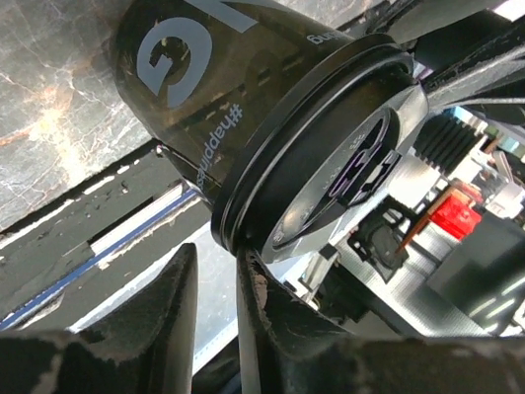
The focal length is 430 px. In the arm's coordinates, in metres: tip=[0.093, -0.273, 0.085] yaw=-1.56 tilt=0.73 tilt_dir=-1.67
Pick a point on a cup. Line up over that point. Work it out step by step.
Cup: pixel (210, 75)
Spot straight below the gripper: (83, 118)
Gap right in the picture: about 0.023 m
Gap up in the picture: about 0.046 m
Picture right, in the arm's axes = (cos(yaw), sin(yaw)) = (cos(-1.56), sin(-1.56)) = (0.011, -1.000)
Picture up, in the arm's axes = (-sin(yaw), cos(yaw)) = (1.000, 0.011)
Move = gap right * picture right + gap up * picture up = 0.023 * (0.011, -1.000) + 0.046 * (1.000, 0.011) = (0.046, -0.022) m
Goal = tip + move = (0.093, -0.273) + (0.046, -0.022) = (0.139, -0.295) m
Distance to move = sqrt(0.046^2 + (-0.022)^2) = 0.051 m
Lined up before the move (within 0.02 m)? 0.051 >= 0.02, so no
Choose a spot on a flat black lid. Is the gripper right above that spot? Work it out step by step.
Flat black lid: pixel (328, 169)
Spot straight below the gripper: (83, 118)
Gap right in the picture: about 0.025 m
Gap up in the picture: about 0.041 m (measured parallel to the ground, though from here the point appears below the landing spot)
Picture right, in the arm's axes = (cos(yaw), sin(yaw)) = (cos(-1.56), sin(-1.56)) = (0.011, -1.000)
Picture up, in the arm's axes = (-sin(yaw), cos(yaw)) = (1.000, 0.011)
Move = gap right * picture right + gap up * picture up = 0.025 * (0.011, -1.000) + 0.041 * (1.000, 0.011) = (0.041, -0.025) m
Goal = tip + move = (0.093, -0.273) + (0.041, -0.025) = (0.134, -0.298) m
Distance to move = sqrt(0.041^2 + (-0.025)^2) = 0.048 m
Lined up (within 0.02 m)? 0.048 >= 0.02, so no
